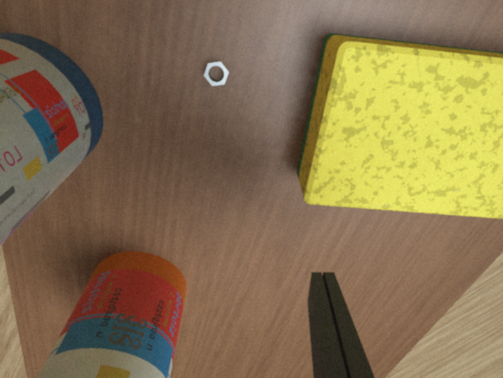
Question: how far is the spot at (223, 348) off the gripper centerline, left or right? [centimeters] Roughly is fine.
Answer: 5 centimeters to the left

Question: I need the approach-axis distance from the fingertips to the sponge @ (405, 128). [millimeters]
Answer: About 37 millimeters

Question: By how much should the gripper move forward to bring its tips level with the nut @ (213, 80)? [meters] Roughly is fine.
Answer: About 0.06 meters

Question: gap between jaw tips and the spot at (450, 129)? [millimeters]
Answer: About 82 millimeters

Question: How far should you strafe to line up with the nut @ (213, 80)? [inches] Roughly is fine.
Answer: 2 inches to the left

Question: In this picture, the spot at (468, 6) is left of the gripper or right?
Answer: Right

